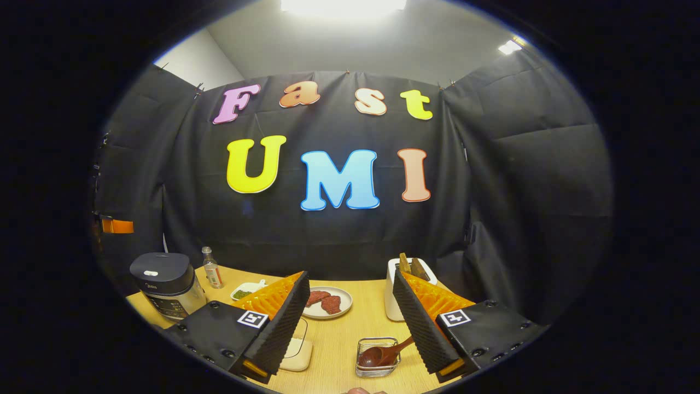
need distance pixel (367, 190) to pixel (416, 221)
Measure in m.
around 0.302 m

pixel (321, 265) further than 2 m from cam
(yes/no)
no

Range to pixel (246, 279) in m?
around 0.599 m

